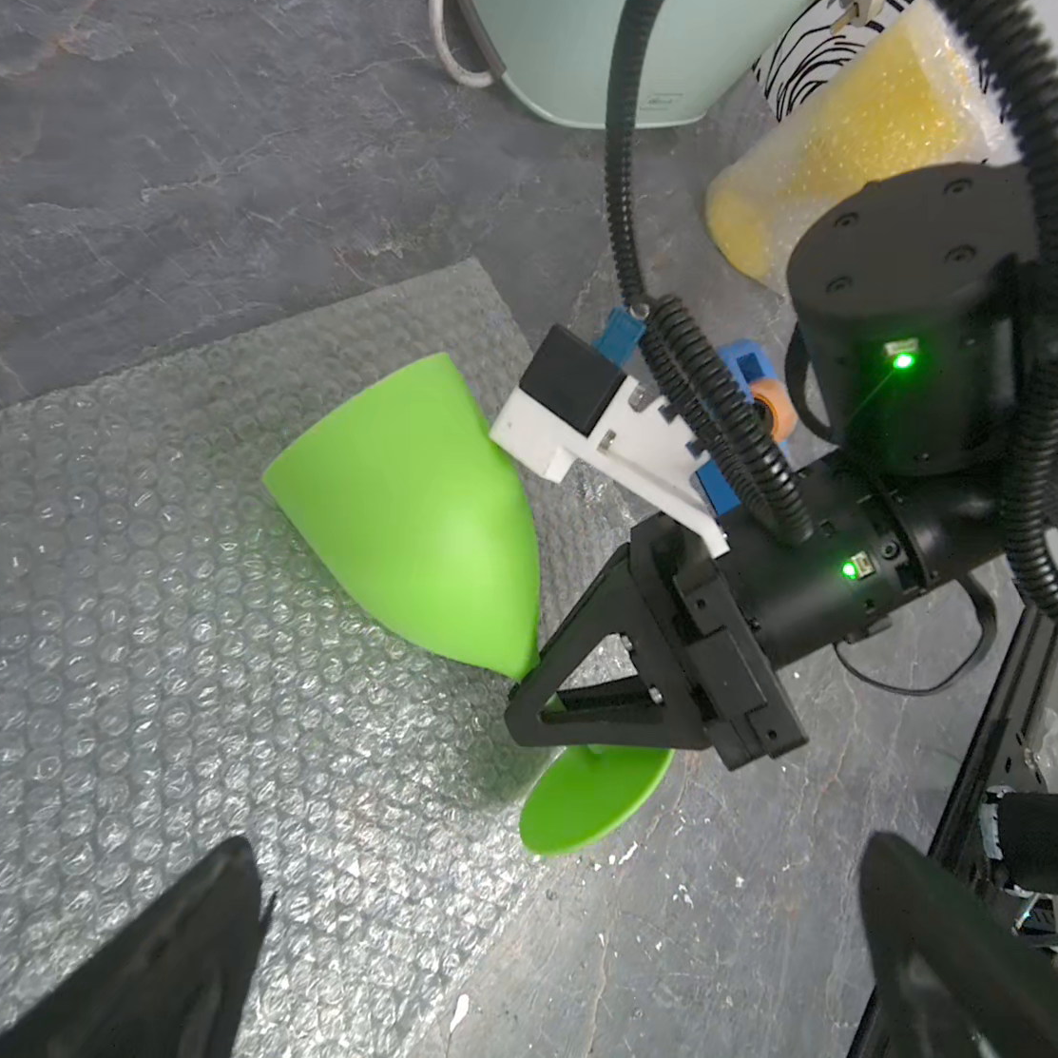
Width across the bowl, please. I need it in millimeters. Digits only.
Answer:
68
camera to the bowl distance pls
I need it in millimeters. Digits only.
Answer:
204
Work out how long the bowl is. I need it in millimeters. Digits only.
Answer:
113
